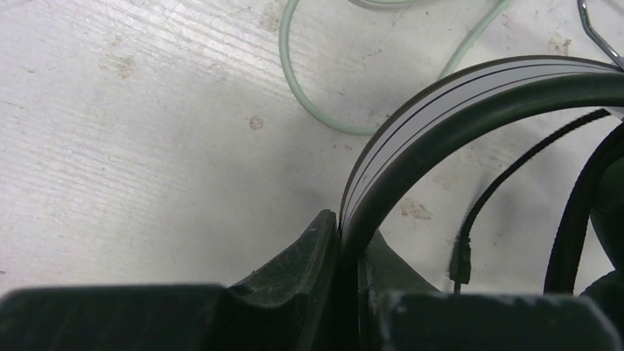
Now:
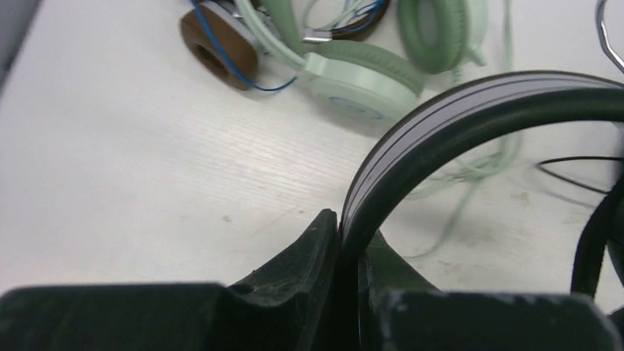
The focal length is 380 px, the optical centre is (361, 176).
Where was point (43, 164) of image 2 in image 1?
out of view
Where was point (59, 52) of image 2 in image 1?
out of view
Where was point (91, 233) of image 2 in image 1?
out of view
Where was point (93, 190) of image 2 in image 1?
out of view
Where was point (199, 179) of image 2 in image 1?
out of view
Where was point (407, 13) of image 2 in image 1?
out of view
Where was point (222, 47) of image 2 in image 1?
out of view
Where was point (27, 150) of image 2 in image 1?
out of view
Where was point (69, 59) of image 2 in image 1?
out of view
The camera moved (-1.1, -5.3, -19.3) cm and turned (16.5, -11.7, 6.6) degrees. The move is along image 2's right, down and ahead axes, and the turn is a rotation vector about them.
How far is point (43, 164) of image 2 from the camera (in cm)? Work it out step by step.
In image 1: out of view, so can't triangulate
Depth ≈ 34.7 cm
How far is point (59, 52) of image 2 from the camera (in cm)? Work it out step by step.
In image 1: out of view, so can't triangulate
Depth ≈ 35.8 cm
